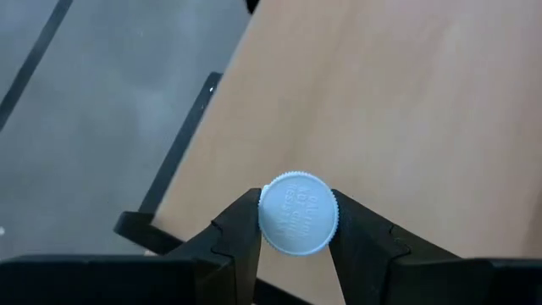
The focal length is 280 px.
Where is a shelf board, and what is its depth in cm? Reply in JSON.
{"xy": [382, 110], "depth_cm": 15.9}
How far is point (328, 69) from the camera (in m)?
0.165
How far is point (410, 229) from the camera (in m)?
0.148
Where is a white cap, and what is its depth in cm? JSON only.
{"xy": [295, 211], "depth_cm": 8.4}
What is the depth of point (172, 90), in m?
1.041
